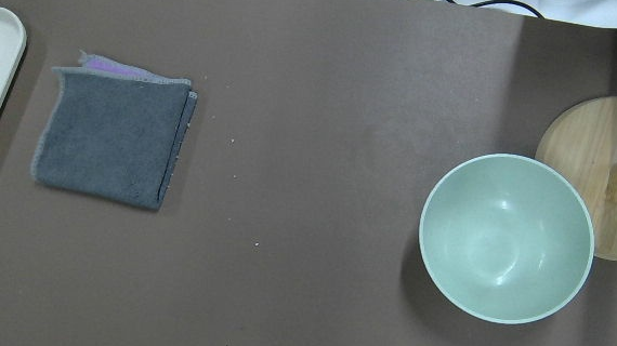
The grey cloth is approximately 0.124 m in width.
To fit around the green bowl, the fingers should spread 0.133 m.
The camera sees the green bowl at a depth of 0.429 m.
The grey cloth appears at a camera distance of 0.461 m.
